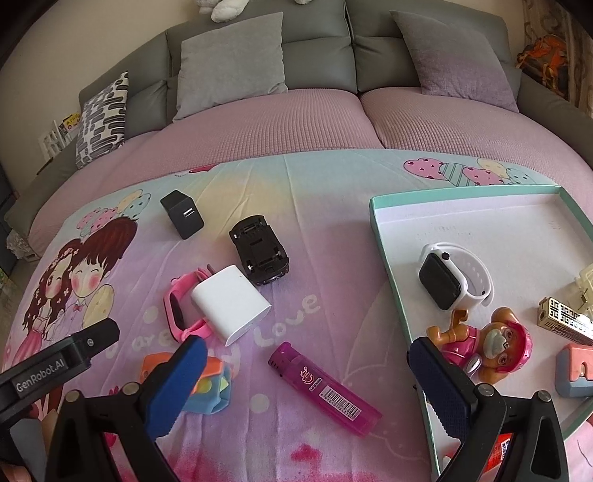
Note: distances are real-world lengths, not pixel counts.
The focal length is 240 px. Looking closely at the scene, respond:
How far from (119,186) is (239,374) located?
539 millimetres

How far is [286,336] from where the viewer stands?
161 mm

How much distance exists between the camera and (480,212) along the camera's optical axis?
0.200 m

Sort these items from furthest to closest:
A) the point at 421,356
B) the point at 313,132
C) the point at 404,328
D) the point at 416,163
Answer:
1. the point at 313,132
2. the point at 416,163
3. the point at 404,328
4. the point at 421,356

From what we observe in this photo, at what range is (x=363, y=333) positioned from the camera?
15.1cm

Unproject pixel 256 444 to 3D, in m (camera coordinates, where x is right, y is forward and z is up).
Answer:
(-0.027, 0.110, -0.125)

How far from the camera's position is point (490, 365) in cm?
9.5

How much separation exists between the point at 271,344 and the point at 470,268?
164 millimetres

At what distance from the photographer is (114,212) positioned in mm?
340

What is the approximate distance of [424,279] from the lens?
0.514 feet

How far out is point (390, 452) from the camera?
0.093 m

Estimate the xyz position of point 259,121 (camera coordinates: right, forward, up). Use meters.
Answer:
(-0.082, 0.487, 0.266)

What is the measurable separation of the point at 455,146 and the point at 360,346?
406 mm

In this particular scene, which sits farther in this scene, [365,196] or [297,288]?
[365,196]

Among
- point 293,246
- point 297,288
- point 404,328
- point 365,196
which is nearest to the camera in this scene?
point 404,328

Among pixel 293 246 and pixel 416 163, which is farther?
pixel 416 163

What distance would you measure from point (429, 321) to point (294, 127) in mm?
415

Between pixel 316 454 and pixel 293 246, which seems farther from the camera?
pixel 293 246

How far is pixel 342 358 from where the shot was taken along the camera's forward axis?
5.61 inches

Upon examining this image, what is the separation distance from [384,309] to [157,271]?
0.221m

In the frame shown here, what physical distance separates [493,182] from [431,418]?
288 millimetres

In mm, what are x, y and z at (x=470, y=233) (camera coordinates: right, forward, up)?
(162, 185, 11)

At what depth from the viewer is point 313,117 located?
0.468m
